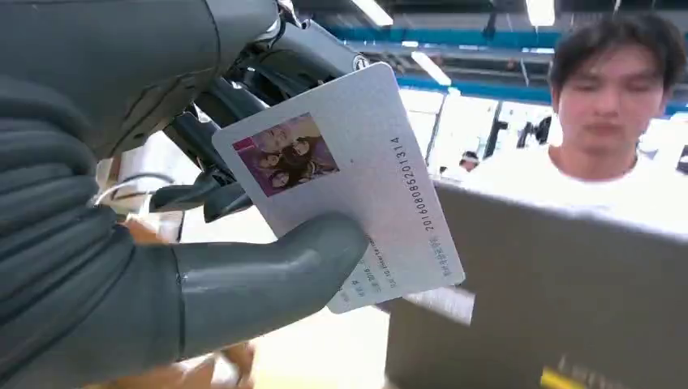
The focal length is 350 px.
Camera distance of the surface at (259, 228)?
A) 660 mm
B) 1302 mm
C) 335 mm
Answer: A
